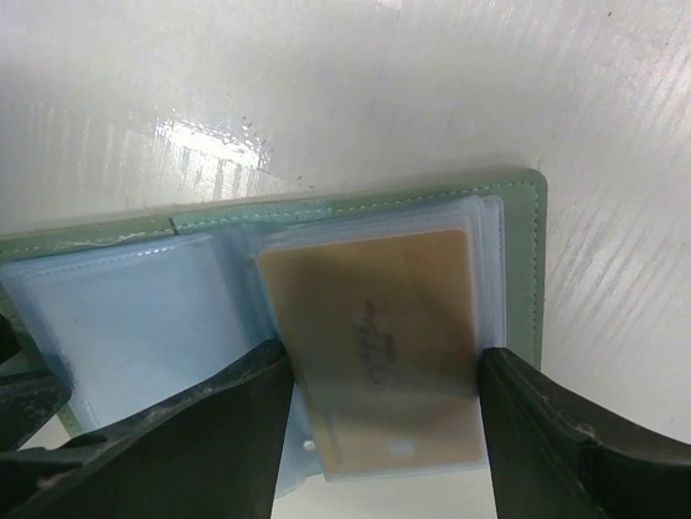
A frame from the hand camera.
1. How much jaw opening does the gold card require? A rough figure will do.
5 cm.
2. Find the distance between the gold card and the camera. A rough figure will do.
13 cm.
